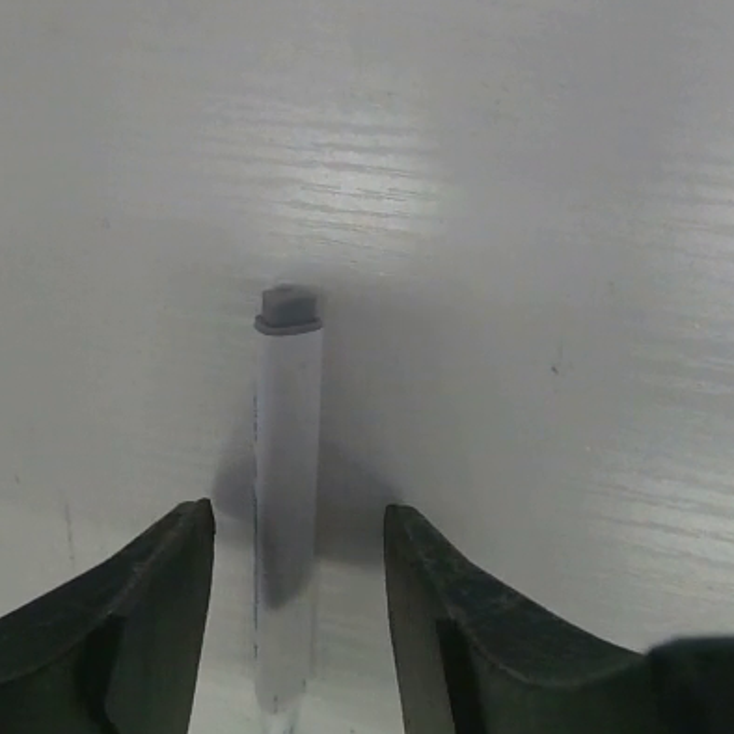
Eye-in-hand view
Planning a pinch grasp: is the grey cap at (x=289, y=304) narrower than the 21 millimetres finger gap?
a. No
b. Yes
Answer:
b. Yes
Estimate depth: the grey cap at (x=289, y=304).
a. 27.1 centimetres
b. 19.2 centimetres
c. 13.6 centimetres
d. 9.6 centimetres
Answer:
c. 13.6 centimetres
